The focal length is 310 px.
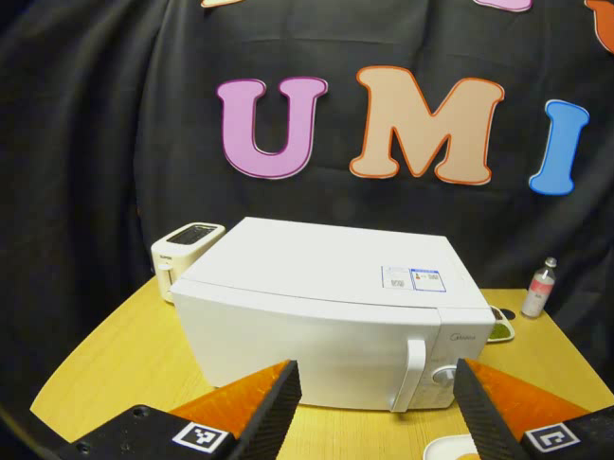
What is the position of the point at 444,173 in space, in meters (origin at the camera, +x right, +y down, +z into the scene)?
(0.319, -0.154, 0.647)

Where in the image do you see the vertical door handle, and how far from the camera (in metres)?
(413, 374), 0.300 metres

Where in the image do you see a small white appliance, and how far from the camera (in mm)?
[185, 247], 648 mm

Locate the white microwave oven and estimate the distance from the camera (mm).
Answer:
[322, 322], 317 mm

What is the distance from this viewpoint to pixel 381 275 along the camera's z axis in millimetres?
384

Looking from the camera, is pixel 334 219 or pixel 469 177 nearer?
pixel 469 177

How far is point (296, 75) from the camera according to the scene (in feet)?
2.168

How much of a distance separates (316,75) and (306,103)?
0.085 m

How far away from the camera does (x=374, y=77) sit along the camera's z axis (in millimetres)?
605

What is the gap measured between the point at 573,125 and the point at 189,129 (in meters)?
1.044

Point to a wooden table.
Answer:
(133, 360)

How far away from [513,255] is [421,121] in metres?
0.480

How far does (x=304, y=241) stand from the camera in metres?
0.491

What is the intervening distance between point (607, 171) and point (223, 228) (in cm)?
108.3

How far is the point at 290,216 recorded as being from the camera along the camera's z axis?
0.790 meters

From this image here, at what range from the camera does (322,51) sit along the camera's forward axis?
621 millimetres

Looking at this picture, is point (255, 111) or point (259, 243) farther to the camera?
point (255, 111)

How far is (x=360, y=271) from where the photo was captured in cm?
39.8

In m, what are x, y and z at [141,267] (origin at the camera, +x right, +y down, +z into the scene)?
(-0.591, 0.141, 0.947)

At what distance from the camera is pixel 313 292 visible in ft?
1.134

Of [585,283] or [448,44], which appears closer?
[448,44]
